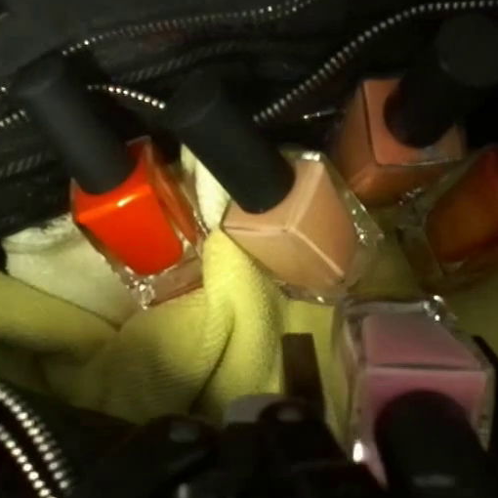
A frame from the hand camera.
If someone meant to list the pink nail polish bottle seen at 405,353 and the black cap seen at 210,124 from right to left but mistakenly went left to right, which would they name first, the pink nail polish bottle seen at 405,353 or the black cap seen at 210,124?
The black cap
A gripper sweeps horizontally across the image from the left edge to the right edge. Which does it pass first, the pink nail polish bottle seen at 405,353 or the black cap seen at 210,124?
The black cap
